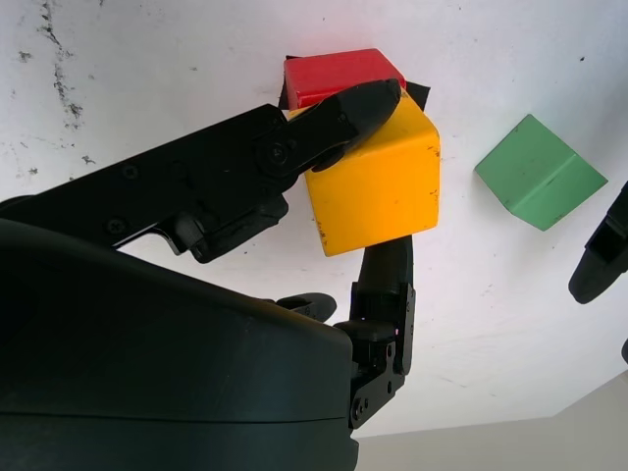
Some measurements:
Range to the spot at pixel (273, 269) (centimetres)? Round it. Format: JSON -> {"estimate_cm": 31}
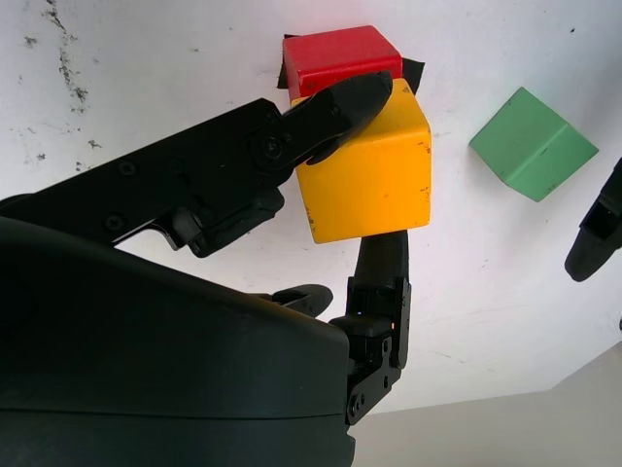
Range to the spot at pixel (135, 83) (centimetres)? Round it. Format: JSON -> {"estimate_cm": 20}
